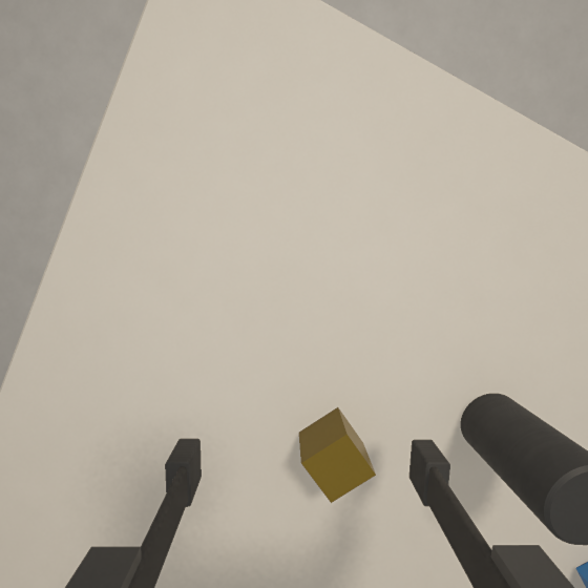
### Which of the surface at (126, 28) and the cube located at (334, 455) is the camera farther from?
The surface at (126, 28)

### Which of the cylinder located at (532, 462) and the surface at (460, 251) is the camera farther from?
The surface at (460, 251)

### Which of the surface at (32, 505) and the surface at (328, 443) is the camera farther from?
The surface at (32, 505)

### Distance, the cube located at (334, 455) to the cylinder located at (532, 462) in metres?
Around 0.084 metres

